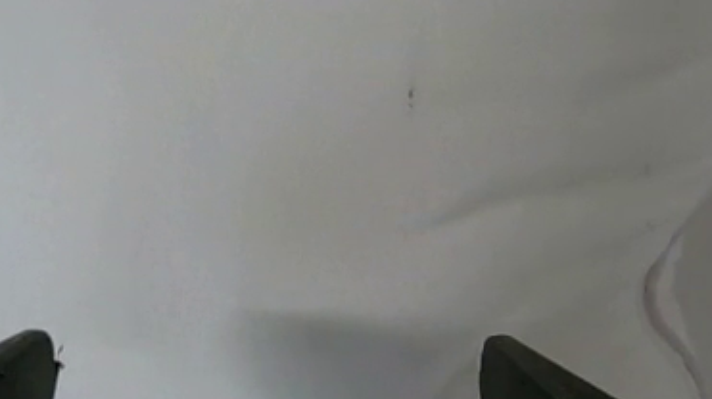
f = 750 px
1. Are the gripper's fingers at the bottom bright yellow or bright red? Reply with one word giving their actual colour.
Black
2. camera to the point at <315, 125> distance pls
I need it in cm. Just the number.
20.0
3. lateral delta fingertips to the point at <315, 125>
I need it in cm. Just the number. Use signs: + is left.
-1.3
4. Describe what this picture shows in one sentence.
A pale, slightly wrinkled surface with a few small dark specks fills the view, with the dark tips of a gripper at the bottom edge.
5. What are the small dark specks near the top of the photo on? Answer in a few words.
On the pale, wrinkled surface
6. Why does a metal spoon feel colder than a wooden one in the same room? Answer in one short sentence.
Metal conducts heat away from your hand faster than wood does.
